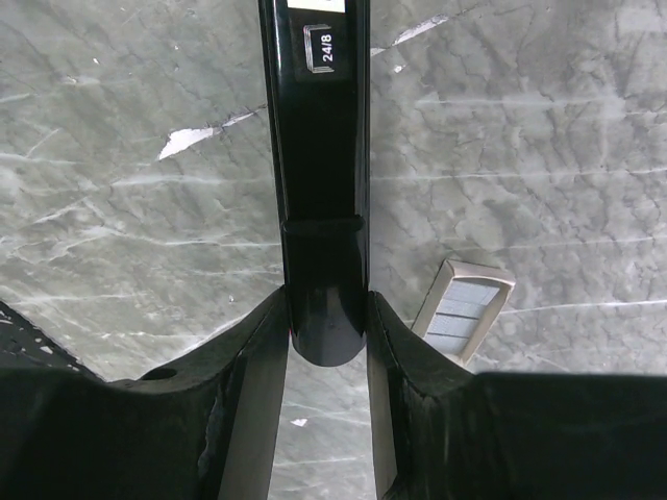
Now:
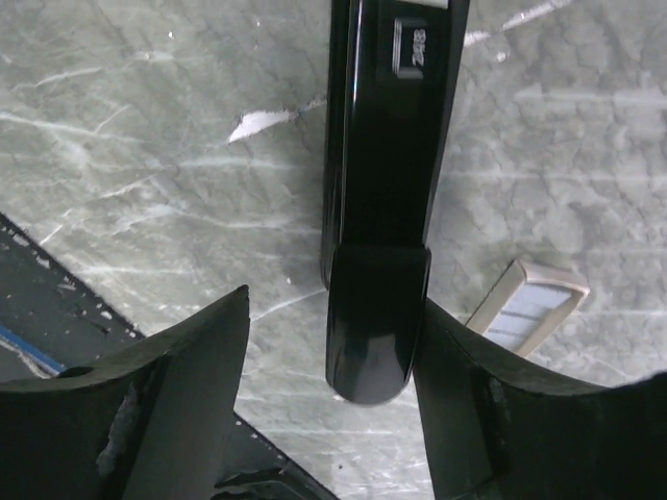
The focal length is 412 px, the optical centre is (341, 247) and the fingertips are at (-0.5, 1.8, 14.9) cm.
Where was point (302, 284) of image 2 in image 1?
[245, 301]
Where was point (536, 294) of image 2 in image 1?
[467, 291]
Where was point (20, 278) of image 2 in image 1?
out of view
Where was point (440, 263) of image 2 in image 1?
[375, 268]
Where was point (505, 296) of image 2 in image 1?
[439, 296]
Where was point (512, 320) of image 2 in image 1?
[451, 321]
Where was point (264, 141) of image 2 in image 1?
[192, 157]
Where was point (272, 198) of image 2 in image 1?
[206, 213]
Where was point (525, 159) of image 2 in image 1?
[436, 162]
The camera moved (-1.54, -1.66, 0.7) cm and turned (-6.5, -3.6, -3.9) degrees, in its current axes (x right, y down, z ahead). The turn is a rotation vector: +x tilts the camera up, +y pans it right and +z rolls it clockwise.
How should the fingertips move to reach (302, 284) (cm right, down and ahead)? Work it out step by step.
Match in image 1: (245, 301)
Lens distortion: small
Corrected for the turn = (245, 301) rotated by (6.5, 3.6, 3.9) degrees = (271, 248)
Shift in y = 248 - 284 = -36 px
Pixels from centre = 248 - 247 = 1 px
Depth = (focal length * move down - pixels from centre * move ahead) / shift = (412 * (-1.66) - 1 * 0.7) / (-36) = (-683.92 - 0.7) / (-36) = -684.62 / (-36) = 19.0 cm
Right of the camera = (x - centre x) * depth / focal length = (302 - 341) * 19.0 / 412 = -1.8 cm
Down from the camera = (y - centre y) * depth / focal length = (284 - 247) * 19.0 / 412 = 1.7 cm
Offset = (right, down, depth) - fingertips = (-1.8, 1.7, 19.0) - (-0.5, 1.8, 14.9) = (-1.3, -0.1, 4.1) cm
If I closed now, would that point be between the fingertips? no
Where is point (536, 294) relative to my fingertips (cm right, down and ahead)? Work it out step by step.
Match in image 1: (467, 291)
Lens distortion: small
Corrected for the turn = (467, 291) rotated by (6.5, 3.6, 3.9) degrees = (493, 254)
Shift in x = 493 - 536 = -43 px
Pixels from centre = 493 - 341 = 152 px
Depth = (focal length * move right - pixels from centre * move ahead) / shift = (412 * (-1.54) - 152 * 0.7) / (-43) = (-634.48 - 106.4) / (-43) = -740.88 / (-43) = 17.2 cm
Right of the camera = (x - centre x) * depth / focal length = (536 - 341) * 17.2 / 412 = 8.1 cm
Down from the camera = (y - centre y) * depth / focal length = (294 - 247) * 17.2 / 412 = 2.0 cm
Offset = (right, down, depth) - fingertips = (8.1, 2.0, 17.2) - (-0.5, 1.8, 14.9) = (8.6, 0.2, 2.3) cm
If I closed now, would that point be between the fingertips? no
